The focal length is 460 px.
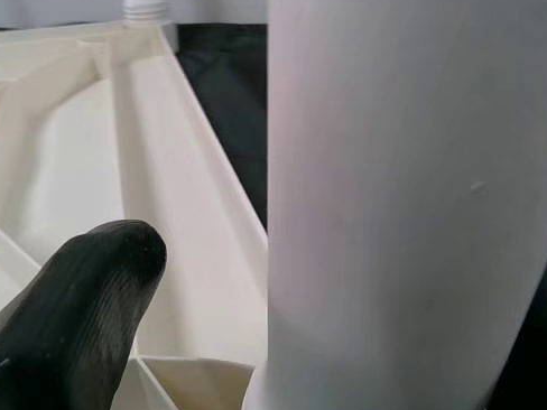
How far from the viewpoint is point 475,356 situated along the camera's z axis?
0.062m

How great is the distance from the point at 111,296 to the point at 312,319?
0.103 ft

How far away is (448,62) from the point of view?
4.6 cm

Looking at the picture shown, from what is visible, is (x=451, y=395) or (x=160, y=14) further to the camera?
(x=160, y=14)

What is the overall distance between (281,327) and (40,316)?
0.108 ft

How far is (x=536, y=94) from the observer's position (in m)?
0.047

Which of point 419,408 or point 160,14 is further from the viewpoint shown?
point 160,14

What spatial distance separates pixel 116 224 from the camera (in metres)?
0.090

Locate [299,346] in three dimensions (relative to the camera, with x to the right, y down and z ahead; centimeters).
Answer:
(0.4, 2.0, 6.4)

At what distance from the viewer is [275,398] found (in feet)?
0.232

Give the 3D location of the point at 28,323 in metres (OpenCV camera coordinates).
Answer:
(-0.033, 0.016, 0.059)

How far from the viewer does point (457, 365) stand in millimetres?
62

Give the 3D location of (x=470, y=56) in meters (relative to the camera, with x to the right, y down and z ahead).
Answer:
(0.020, -0.015, 0.046)

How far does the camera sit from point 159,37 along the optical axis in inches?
18.84

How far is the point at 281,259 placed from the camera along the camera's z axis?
62 millimetres

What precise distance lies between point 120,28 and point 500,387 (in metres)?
0.478

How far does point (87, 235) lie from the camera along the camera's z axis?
84 mm

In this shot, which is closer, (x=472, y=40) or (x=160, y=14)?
(x=472, y=40)
